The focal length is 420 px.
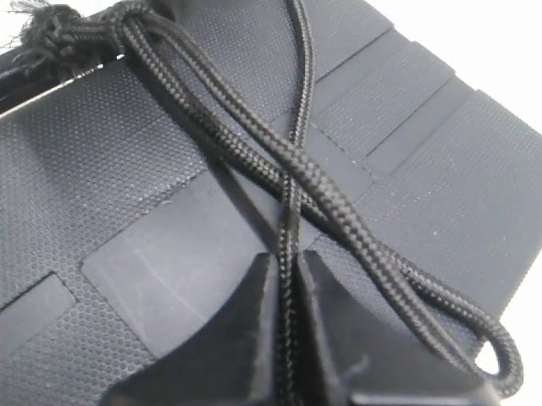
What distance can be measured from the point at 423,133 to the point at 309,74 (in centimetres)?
5.2

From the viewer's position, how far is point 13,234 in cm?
12.4

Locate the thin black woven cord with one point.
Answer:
[255,136]

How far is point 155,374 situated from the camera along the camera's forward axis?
60mm

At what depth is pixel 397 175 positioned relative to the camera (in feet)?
0.518

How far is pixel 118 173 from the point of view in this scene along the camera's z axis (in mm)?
138

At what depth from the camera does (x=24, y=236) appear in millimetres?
124

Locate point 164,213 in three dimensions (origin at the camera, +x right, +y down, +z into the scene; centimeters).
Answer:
(-3.4, 0.9, 13.5)

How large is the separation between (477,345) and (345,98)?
0.329ft

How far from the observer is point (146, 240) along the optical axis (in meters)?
0.130

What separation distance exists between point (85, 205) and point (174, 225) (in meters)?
0.028

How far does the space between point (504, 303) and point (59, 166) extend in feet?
0.509

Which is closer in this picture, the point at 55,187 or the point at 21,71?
the point at 55,187

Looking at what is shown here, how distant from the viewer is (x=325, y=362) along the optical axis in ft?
0.207

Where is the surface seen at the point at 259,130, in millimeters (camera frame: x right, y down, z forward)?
(-3, -17, 131)

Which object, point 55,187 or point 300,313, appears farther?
point 55,187

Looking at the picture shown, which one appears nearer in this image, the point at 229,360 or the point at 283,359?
the point at 229,360

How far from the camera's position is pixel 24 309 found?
11.5 cm
